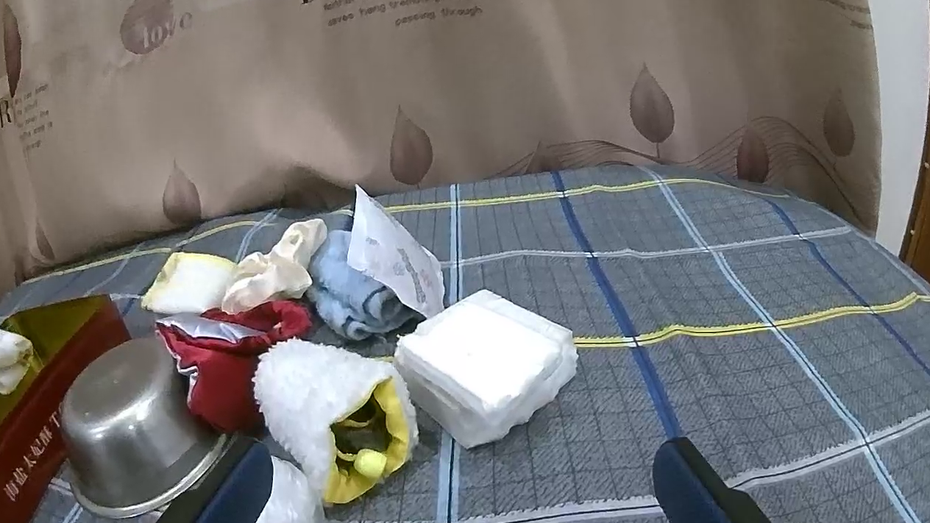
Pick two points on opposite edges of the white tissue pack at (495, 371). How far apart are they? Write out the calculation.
Real size: about 6.3 cm
Edges: (453, 304), (526, 421)
Apparent size = sqrt((526 - 453)^2 + (421 - 304)^2) = 138 px
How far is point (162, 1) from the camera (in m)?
0.334
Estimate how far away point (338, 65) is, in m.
0.387
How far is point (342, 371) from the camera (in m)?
0.175
